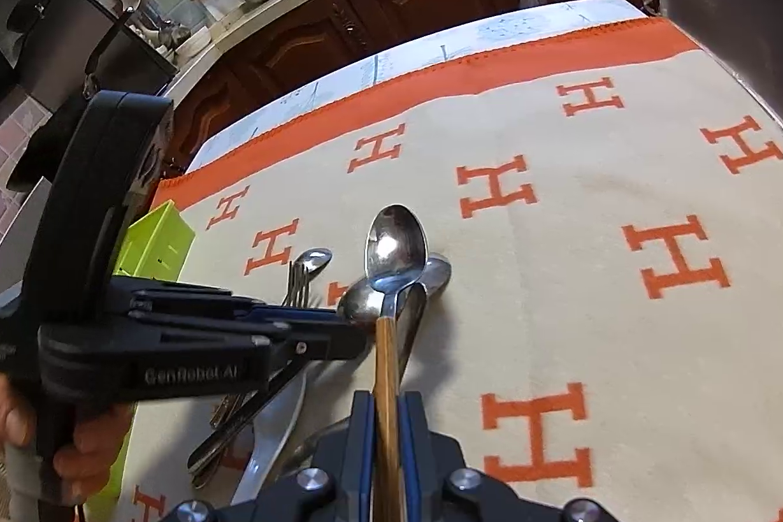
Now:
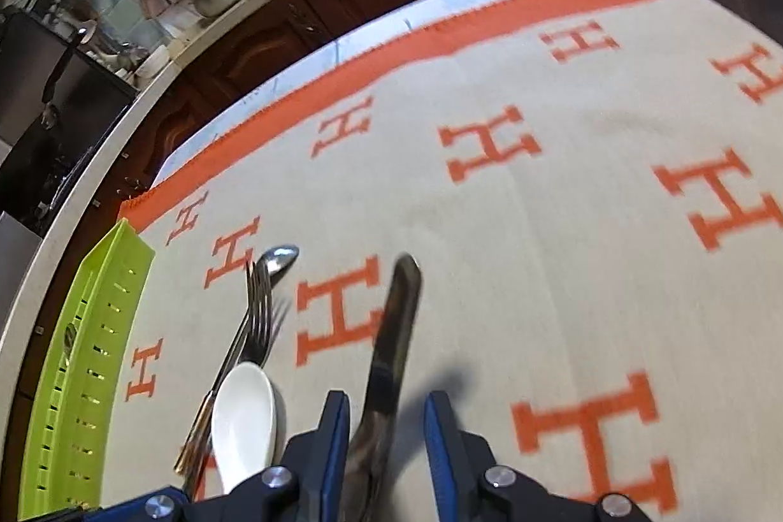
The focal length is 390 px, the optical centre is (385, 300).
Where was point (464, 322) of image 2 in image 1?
[456, 331]
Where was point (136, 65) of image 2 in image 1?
[176, 43]
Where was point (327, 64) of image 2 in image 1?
[366, 80]
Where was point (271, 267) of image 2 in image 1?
[308, 266]
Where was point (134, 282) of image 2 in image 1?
[175, 260]
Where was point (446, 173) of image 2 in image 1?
[458, 208]
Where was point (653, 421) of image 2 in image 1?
[582, 421]
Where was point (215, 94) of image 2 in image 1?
[253, 82]
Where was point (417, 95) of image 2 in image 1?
[443, 130]
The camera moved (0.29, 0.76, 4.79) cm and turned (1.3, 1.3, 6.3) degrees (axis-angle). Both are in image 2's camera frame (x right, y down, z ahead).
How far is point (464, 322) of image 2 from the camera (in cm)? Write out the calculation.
Same point in image 1: (456, 331)
Lens distortion: small
With the camera's turn undone = (456, 331) rotated by (-1.3, -1.3, -6.3) degrees = (450, 332)
Disparity in x = 450 − 464 = -14 px
Pixels from centre = 450 − 385 = 65 px
Depth = (focal length × move right − pixels from centre × move ahead) / disparity = (390 × 0.29 − 65 × 4.79) / (-14) = (113.1 − 311.35) / (-14) = -198.25 / (-14) = 14.2 cm
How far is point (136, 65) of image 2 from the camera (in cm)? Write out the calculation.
Same point in image 1: (176, 43)
Lens distortion: too large to triangulate
Depth by eye ≈ 83.1 cm
